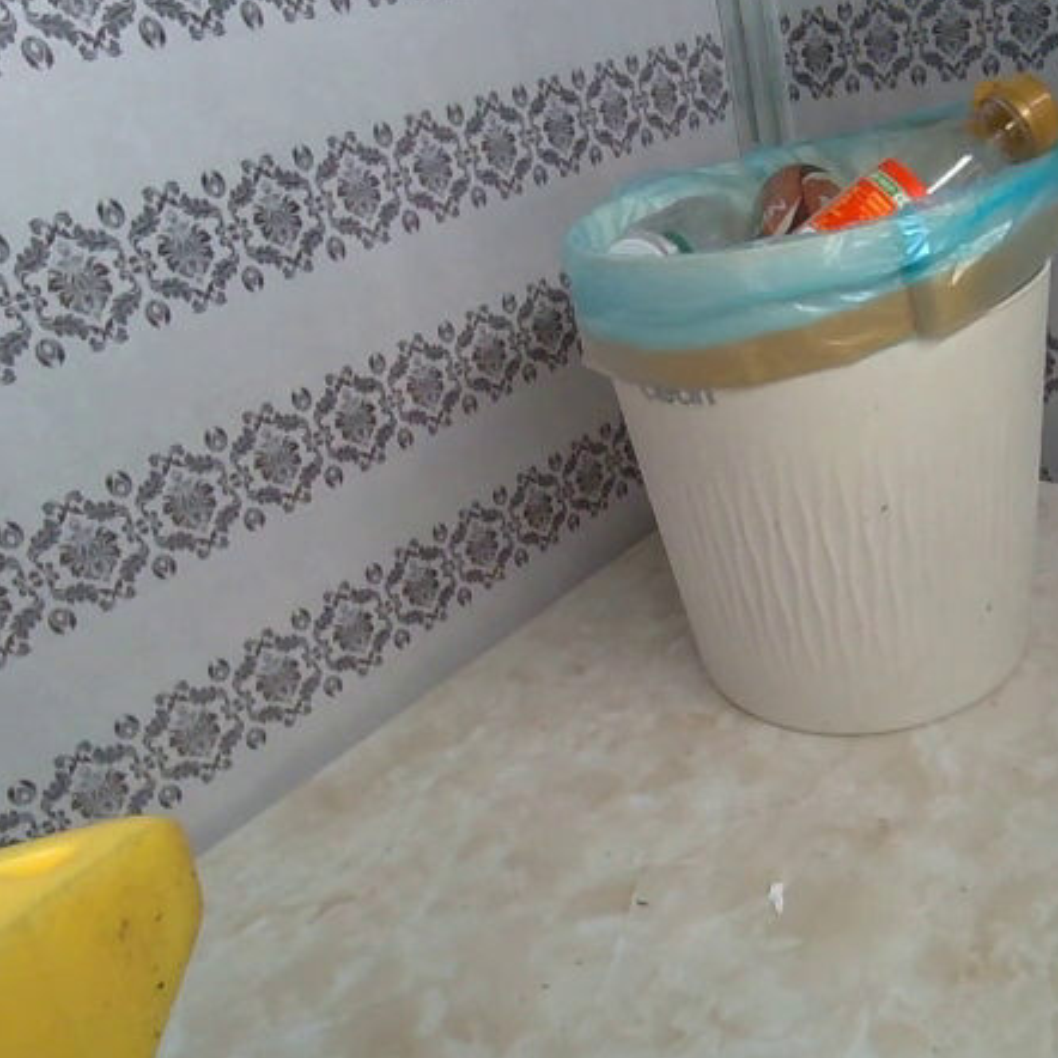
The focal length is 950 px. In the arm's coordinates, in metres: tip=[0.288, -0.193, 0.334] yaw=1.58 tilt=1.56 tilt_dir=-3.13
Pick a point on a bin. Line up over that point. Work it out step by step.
Bin: pixel (848, 549)
Where the gripper would land: below the image
Offset right in the image ≈ 0.066 m
Offset up in the image ≈ 0.373 m
Image right, in the arm's axes = (cos(yaw), sin(yaw)) = (cos(1.58), sin(1.58)) = (-0.009, 1.000)
Image up, in the arm's axes = (-sin(yaw), cos(yaw)) = (-1.000, -0.009)
Move = offset right * image right + offset up * image up = 0.066 * (-0.009, 1.000) + 0.373 * (-1.000, -0.009) = (-0.374, 0.063) m
Target = tip + move = (0.288, -0.193) + (-0.374, 0.063) = (-0.086, -0.130) m
Distance to move = sqrt((-0.374)^2 + 0.063^2) = 0.379 m
Lined up before the move (within 0.02 m)? 0.379 >= 0.02, so no
